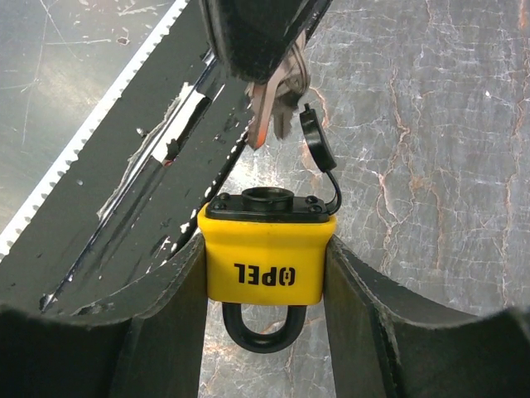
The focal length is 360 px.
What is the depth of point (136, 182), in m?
0.286
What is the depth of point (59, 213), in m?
0.279
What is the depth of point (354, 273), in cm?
10.0
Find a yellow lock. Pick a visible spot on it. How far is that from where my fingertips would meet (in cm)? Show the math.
Where the fingertips would meet: at (266, 240), depth ≈ 15.0 cm
Yellow lock: at (268, 230), depth ≈ 12.1 cm
Forward = object depth - fingertip depth = 12.1 - 15.0 = -2.9 cm
Right of the fingertips ≈ 0.1 cm
Down from the fingertips ≈ -0.7 cm
Straight-line distance = √(forward² + right² + down²) = √((-2.9)² + 0.1² + (-0.7)²) = 3.0 cm
